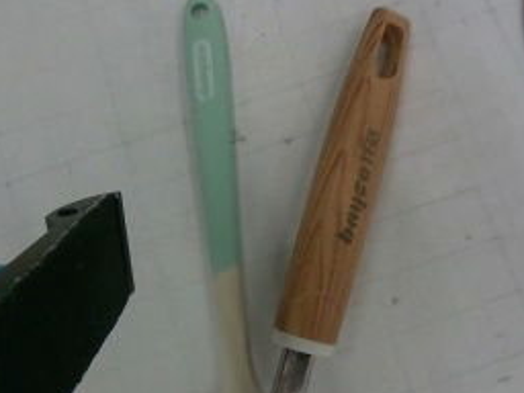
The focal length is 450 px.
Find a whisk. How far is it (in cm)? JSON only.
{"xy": [346, 189], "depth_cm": 14.3}
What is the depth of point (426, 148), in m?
0.166
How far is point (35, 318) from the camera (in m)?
0.063
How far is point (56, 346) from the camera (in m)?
0.067
